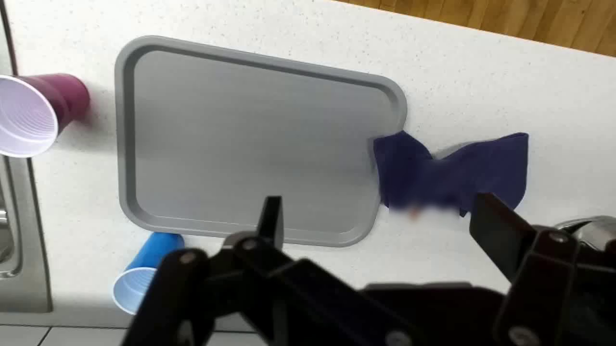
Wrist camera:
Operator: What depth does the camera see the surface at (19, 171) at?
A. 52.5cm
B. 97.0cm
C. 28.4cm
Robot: A
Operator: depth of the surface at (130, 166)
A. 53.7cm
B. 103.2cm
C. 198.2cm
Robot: A
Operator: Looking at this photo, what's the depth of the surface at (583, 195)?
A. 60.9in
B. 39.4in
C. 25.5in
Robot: C
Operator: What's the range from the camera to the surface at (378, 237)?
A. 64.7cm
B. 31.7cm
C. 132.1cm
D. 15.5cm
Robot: A
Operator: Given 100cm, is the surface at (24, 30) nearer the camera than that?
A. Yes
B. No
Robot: A
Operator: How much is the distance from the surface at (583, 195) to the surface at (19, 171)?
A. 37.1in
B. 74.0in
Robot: A
